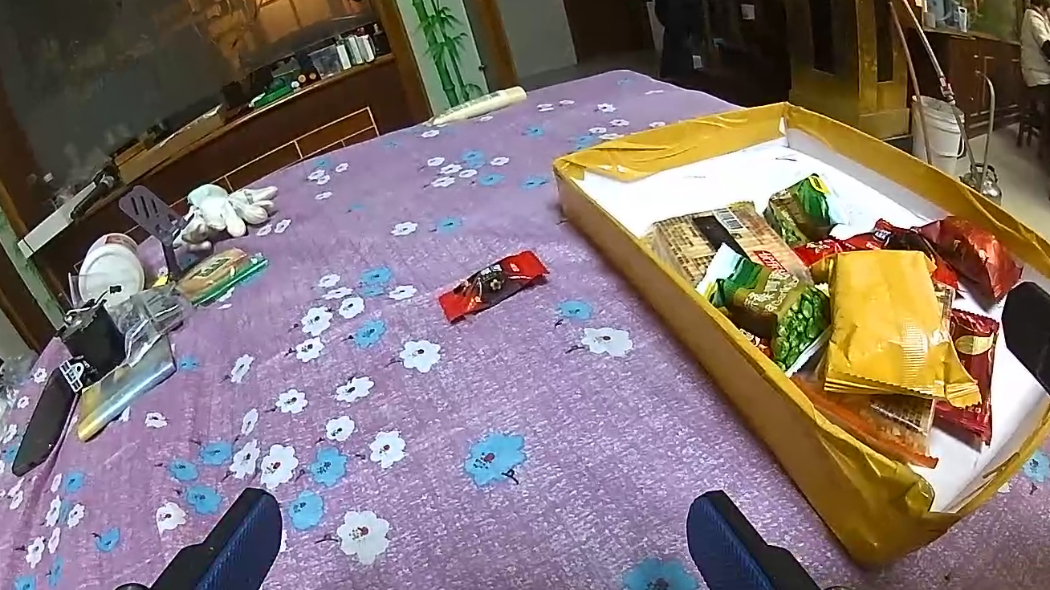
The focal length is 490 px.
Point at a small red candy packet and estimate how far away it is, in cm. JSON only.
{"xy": [515, 271], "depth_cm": 29.2}
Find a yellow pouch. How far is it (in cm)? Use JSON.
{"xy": [890, 340], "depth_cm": 13.4}
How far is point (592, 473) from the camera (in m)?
0.188
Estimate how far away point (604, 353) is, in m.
0.236
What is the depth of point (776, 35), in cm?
221.6
